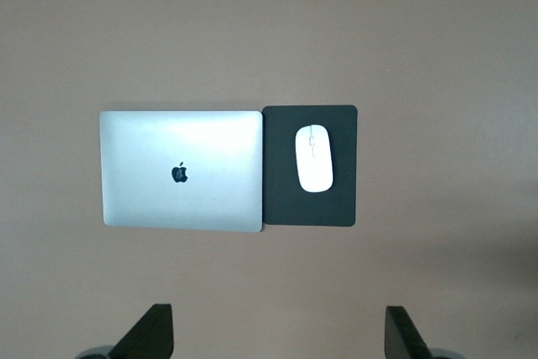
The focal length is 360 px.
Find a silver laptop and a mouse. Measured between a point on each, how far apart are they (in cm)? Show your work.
Silver laptop: at (181, 170), depth: about 64.7 cm
Mouse: at (313, 151), depth: about 60.4 cm
Offset across the image: about 23.8 cm
Depth offset = 64.7 - 60.4 = 4.3 cm
Total distance = sqrt(offset across the image^2 + depth offset^2) = sqrt(23.8^2 + 4.3^2) = 24.2 cm
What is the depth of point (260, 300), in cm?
66.5
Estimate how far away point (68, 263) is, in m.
0.699
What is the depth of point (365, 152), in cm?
61.8
